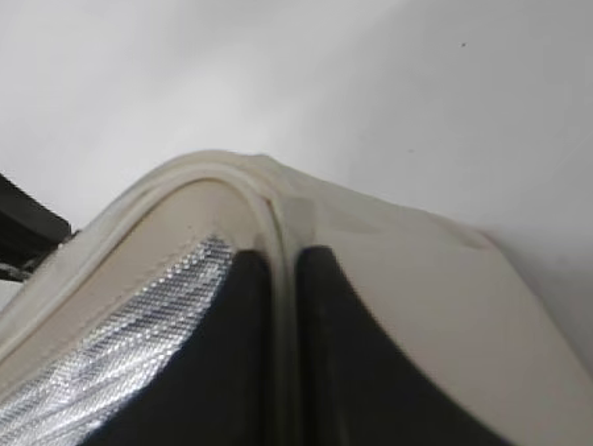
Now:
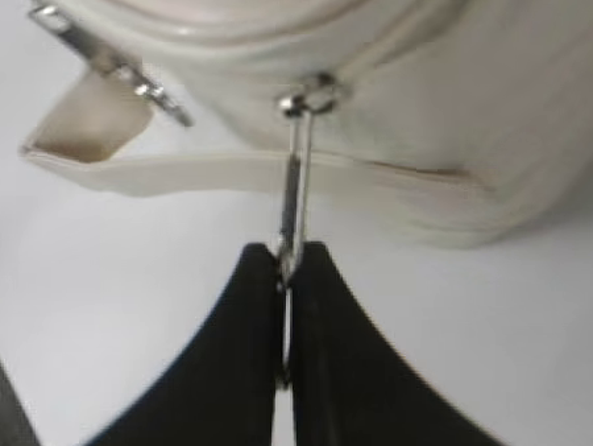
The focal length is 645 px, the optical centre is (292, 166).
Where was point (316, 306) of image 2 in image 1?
on the gripper
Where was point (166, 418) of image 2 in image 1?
on the gripper
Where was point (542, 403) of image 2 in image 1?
out of view
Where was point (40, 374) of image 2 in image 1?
out of view
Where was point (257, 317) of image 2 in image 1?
on the gripper
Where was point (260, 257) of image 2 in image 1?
on the gripper
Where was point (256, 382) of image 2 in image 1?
on the gripper
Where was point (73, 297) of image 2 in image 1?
out of view
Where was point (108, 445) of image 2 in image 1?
on the gripper
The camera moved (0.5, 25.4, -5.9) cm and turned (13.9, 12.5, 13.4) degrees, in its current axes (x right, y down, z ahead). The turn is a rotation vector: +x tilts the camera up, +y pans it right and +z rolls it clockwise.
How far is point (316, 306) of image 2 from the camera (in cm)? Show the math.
In image 1: it moves with the camera, so can't triangulate
Depth: about 9.4 cm
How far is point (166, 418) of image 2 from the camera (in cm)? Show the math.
In image 1: it moves with the camera, so can't triangulate
Depth: about 6.9 cm
